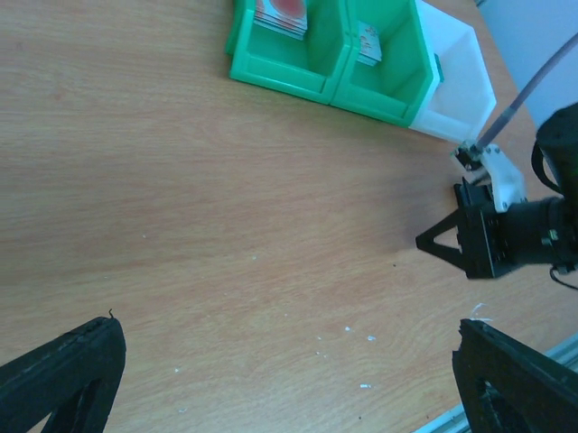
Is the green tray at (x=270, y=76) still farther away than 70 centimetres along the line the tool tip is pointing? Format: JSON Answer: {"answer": false}
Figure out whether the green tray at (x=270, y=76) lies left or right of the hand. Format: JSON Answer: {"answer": "left"}
